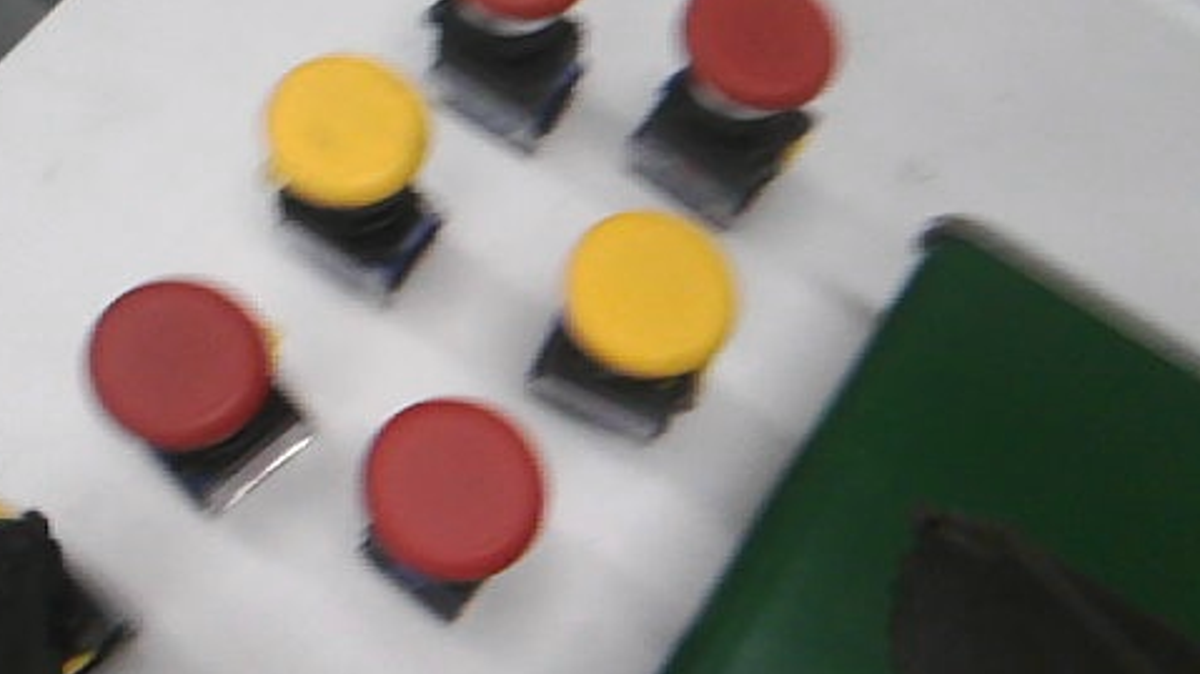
The width across the red button near x=452, y=484 works out to 1.4 inches.
The true width of the yellow button near x=346, y=121 is 1.4 inches.
The z-distance from the camera to the yellow button near x=346, y=121 is 10.8 inches.
Looking through the camera, the red button near x=452, y=484 is about 9.7 inches away.
